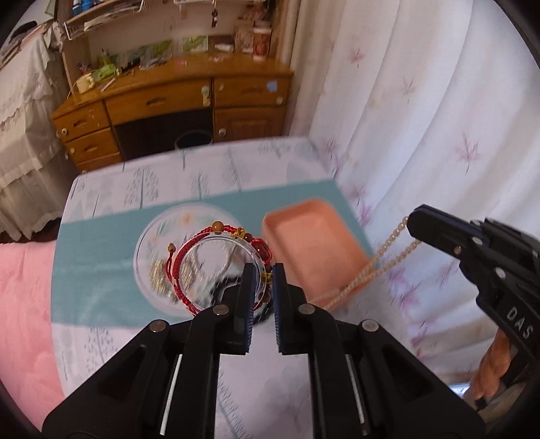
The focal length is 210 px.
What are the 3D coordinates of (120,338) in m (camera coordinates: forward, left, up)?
(0.223, 0.227, -0.198)

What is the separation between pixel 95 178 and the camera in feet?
1.293

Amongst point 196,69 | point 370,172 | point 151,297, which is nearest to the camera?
point 151,297

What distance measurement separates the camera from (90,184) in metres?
0.382

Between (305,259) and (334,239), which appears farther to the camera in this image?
(334,239)

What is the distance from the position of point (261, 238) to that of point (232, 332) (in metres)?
0.287

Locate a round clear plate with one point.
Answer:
[149,243]

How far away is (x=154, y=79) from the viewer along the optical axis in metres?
0.624

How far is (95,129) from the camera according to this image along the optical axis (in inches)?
26.53

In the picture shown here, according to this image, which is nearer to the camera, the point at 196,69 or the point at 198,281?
the point at 198,281

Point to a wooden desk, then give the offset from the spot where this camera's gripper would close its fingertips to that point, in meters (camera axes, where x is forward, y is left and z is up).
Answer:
(176, 98), offset (0.588, 0.374, 0.516)

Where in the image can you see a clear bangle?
[219, 243]

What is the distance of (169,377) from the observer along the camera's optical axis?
0.161ft

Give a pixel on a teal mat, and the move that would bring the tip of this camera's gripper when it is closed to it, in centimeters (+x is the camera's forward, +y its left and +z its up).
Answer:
(101, 256), offset (16.2, 30.5, -4.8)

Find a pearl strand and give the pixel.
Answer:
(384, 248)

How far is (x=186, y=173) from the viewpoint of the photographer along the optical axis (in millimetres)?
427

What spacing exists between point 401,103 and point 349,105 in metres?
0.191

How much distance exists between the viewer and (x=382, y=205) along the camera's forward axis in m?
0.456

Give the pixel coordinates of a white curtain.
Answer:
(439, 118)

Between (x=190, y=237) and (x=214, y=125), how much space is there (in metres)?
0.718

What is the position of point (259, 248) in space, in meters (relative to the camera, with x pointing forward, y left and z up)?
(0.133, 0.003, -0.023)

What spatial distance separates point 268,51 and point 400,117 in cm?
82.0

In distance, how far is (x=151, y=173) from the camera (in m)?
0.418
